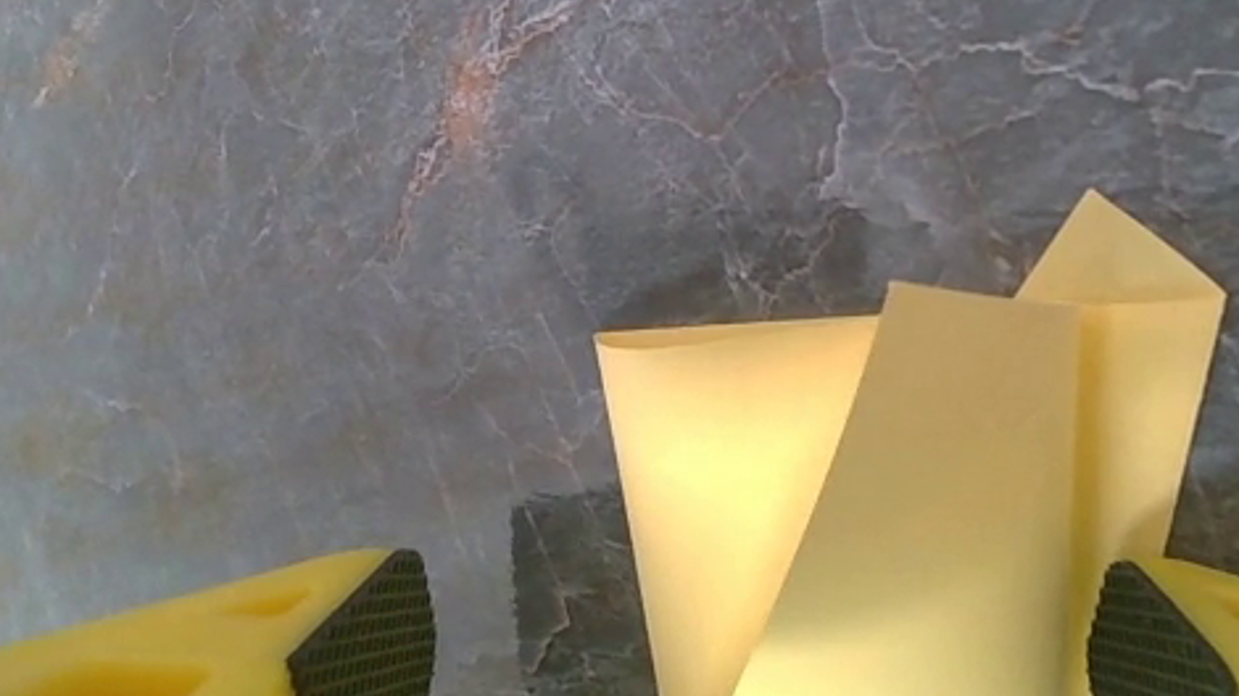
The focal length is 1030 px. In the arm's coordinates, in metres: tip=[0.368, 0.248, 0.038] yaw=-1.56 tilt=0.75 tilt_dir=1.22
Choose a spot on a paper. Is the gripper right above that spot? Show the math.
Paper: pixel (884, 510)
Spot straight below the gripper: (801, 575)
Offset right in the picture ≈ 0.007 m
Offset up in the picture ≈ 0.008 m
Picture right, in the arm's axes = (cos(yaw), sin(yaw)) = (cos(-1.56), sin(-1.56)) = (0.011, -1.000)
Picture up, in the arm's axes = (-sin(yaw), cos(yaw)) = (1.000, 0.011)
Move = offset right × picture right + offset up × picture up = 0.007 × (0.011, -1.000) + 0.008 × (1.000, 0.011) = (0.008, -0.007) m
Target = tip + move = (0.368, 0.248) + (0.008, -0.007) = (0.376, 0.241) m
Distance to move = √(0.008² + (-0.007)²) = 0.011 m
Lined up (within 0.02 m)? 0.011 < 0.02, so yes
